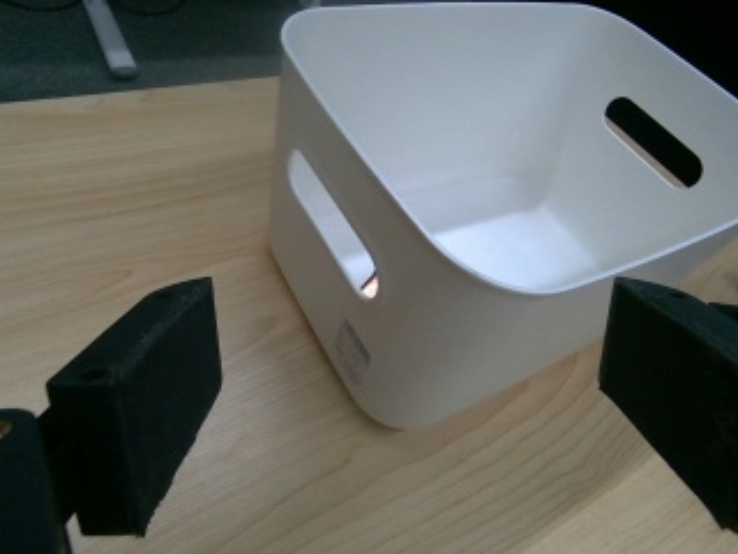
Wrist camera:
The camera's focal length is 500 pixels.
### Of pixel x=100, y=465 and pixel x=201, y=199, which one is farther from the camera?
Pixel x=201, y=199

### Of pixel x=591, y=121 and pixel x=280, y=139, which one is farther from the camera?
Pixel x=591, y=121

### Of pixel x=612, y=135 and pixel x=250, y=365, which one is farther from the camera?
Pixel x=612, y=135

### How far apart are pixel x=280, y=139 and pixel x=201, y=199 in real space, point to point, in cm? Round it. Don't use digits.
Twelve centimetres

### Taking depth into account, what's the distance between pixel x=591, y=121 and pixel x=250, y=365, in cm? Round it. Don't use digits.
Thirty centimetres

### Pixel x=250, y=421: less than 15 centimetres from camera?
No

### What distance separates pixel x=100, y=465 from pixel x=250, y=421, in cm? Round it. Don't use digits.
Twenty-one centimetres

